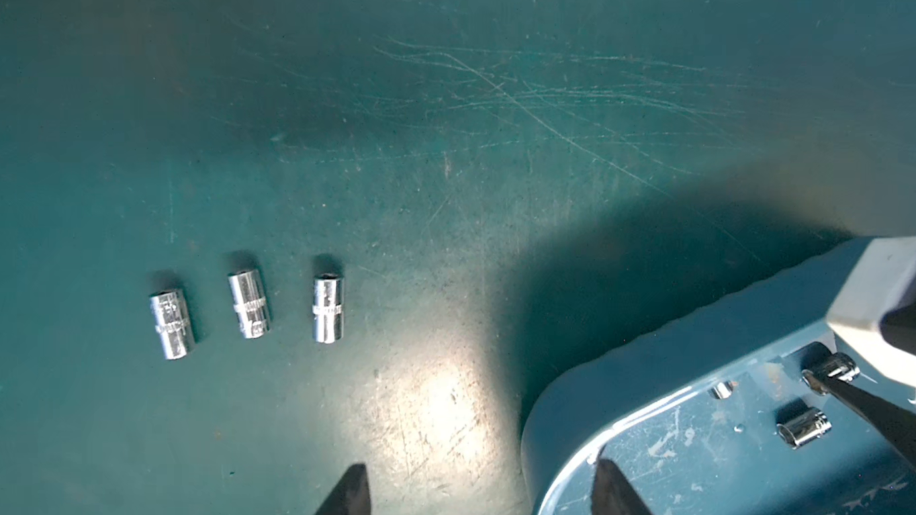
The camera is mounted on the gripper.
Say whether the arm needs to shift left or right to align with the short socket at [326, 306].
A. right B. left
B
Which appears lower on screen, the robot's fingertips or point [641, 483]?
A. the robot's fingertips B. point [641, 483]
B
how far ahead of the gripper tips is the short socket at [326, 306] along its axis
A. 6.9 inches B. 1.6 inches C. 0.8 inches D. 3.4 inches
D
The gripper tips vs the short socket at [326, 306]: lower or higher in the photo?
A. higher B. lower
B
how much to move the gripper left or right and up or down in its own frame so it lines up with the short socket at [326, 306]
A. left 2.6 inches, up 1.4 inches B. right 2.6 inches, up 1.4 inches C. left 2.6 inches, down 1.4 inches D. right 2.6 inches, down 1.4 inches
C
